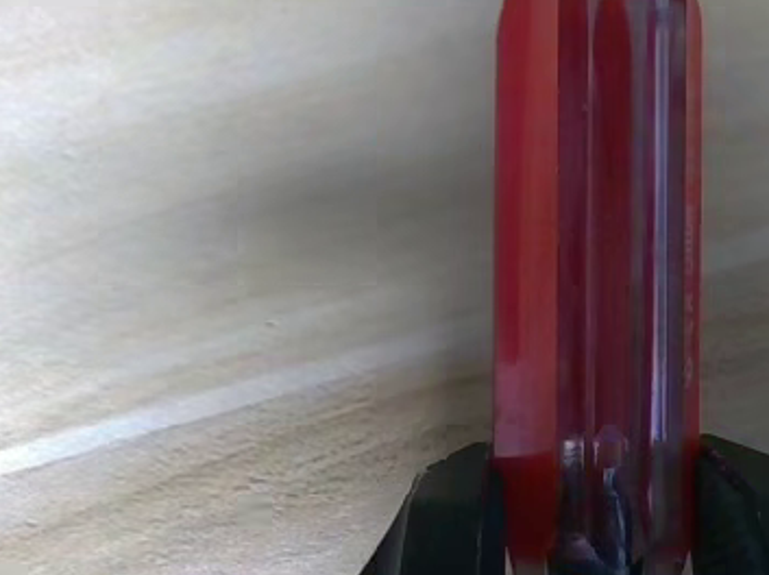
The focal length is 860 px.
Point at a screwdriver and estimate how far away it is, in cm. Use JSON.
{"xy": [595, 388], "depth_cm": 9.0}
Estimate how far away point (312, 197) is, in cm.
10.8
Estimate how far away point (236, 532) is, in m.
0.11
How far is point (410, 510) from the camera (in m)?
0.08
